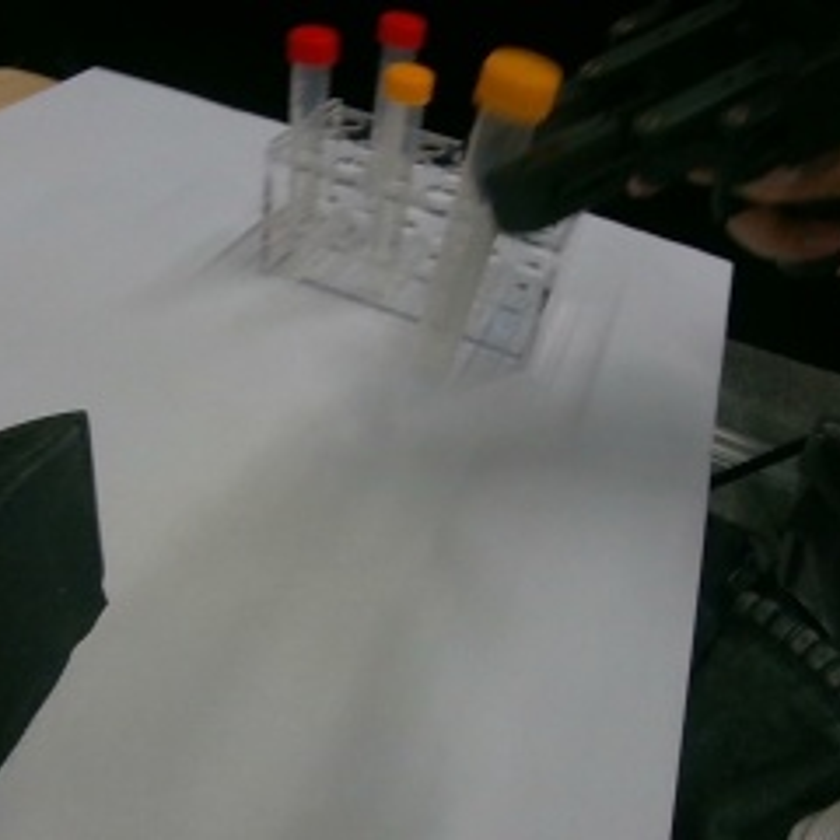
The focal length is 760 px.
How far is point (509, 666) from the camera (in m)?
0.264
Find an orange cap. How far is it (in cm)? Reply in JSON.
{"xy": [523, 75], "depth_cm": 20.2}
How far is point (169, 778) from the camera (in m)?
0.224
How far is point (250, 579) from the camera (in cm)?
27.7
